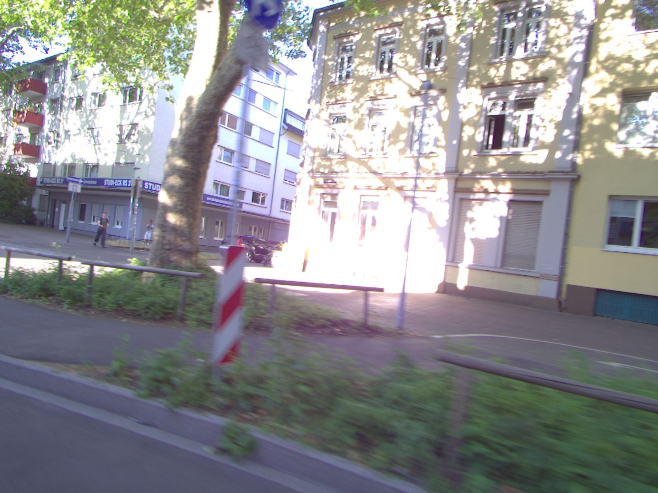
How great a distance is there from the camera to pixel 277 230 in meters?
40.0

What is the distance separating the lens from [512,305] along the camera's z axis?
14.6 meters

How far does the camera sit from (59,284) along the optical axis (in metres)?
7.02

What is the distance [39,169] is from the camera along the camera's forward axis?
3893 centimetres

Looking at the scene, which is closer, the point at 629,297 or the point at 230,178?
the point at 629,297

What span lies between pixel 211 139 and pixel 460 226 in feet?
35.5

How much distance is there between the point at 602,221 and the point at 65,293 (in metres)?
15.0

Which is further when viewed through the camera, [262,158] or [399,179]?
[262,158]

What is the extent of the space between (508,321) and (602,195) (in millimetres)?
6240

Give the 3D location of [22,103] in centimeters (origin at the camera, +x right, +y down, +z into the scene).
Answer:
(-2768, -1242, 3842)

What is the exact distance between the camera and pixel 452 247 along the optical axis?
1621cm

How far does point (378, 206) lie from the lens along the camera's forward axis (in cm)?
2091

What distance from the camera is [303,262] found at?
66.0ft

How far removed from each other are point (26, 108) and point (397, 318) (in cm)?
4672

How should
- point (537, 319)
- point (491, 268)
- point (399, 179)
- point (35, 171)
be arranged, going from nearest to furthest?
1. point (537, 319)
2. point (491, 268)
3. point (399, 179)
4. point (35, 171)

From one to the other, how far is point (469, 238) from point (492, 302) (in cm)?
270

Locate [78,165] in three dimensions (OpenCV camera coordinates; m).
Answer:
(-20.68, -6.42, 34.77)

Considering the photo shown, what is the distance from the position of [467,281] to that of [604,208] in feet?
17.1

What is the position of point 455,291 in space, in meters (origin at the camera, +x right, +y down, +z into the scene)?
(5.01, 1.74, 15.82)

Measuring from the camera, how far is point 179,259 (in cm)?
894

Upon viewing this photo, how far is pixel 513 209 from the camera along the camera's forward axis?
49.6ft

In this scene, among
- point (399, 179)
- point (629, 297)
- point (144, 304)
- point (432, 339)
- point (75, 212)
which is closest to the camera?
point (144, 304)

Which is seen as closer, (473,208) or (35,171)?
(473,208)
